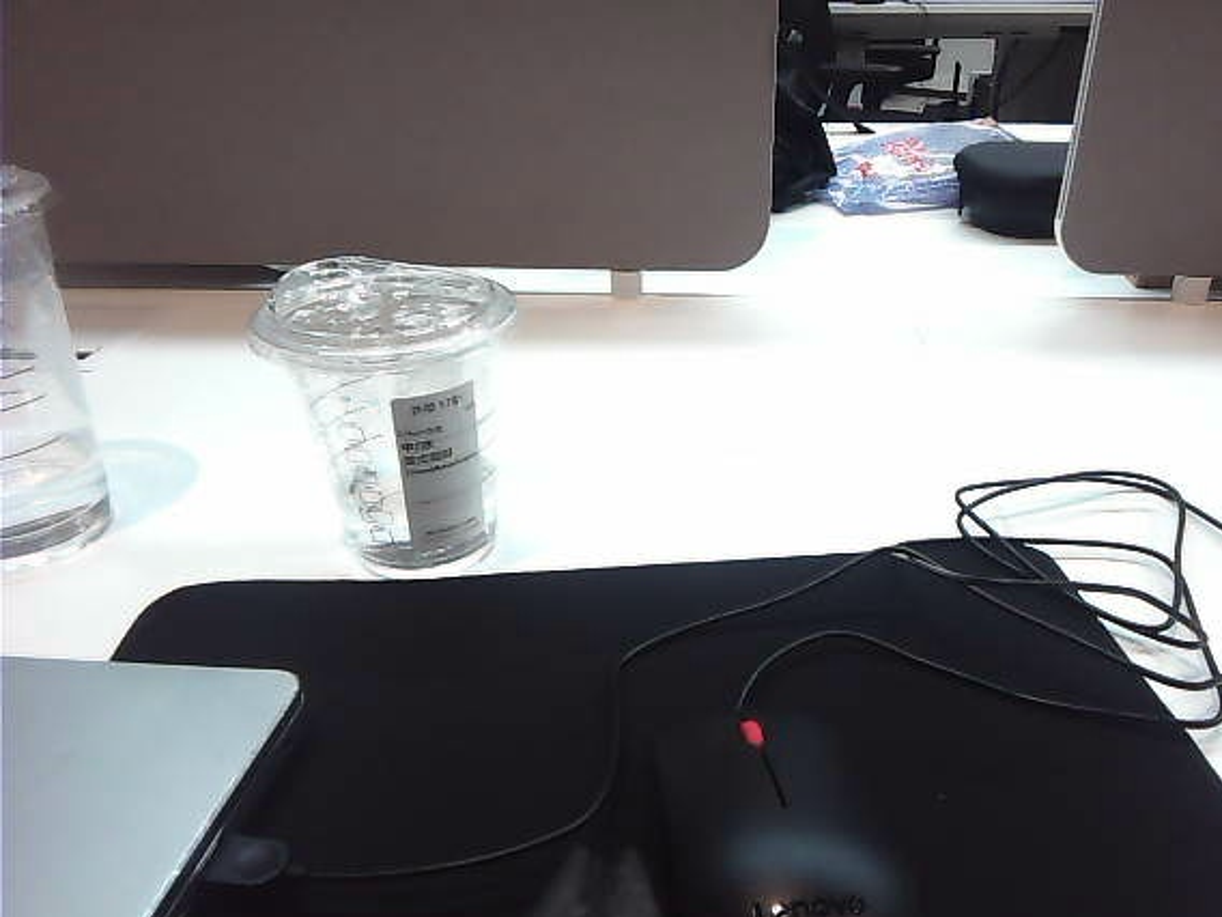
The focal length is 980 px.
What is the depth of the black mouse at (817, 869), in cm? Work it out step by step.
Physical size ~ 6.0 cm
Opposite edges: (668, 879), (904, 864)
Size in pixels = sqrt((904 - 668)**2 + (879 - 864)**2) = 236 px
Distance from the camera = focal length * physical size / size in pixels = 980 * 6.0 / 236 = 24.9 cm
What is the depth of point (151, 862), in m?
0.25
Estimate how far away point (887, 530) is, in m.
0.44
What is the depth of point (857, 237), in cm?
86.7
